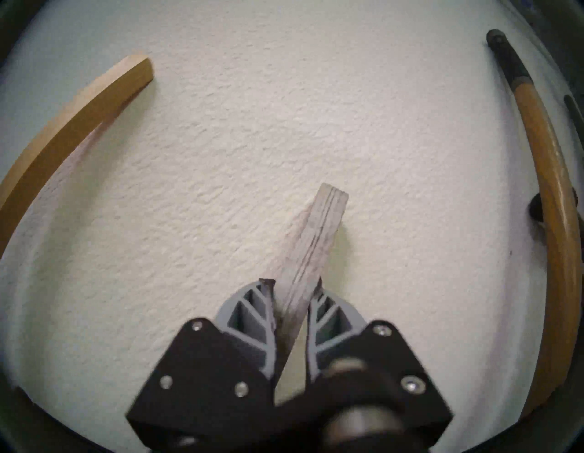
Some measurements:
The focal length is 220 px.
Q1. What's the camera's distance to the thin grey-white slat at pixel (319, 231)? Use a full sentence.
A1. Relative to the camera, the thin grey-white slat at pixel (319, 231) sits at a depth of 116 mm.

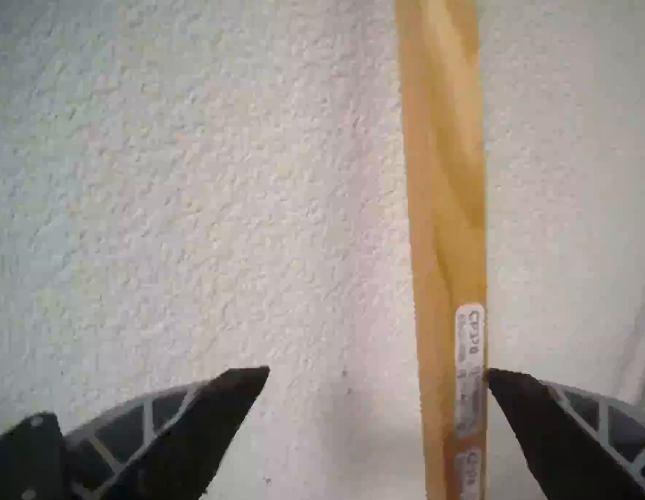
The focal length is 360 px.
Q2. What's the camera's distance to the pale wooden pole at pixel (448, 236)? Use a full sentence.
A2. Relative to the camera, the pale wooden pole at pixel (448, 236) sits at a depth of 103 mm.

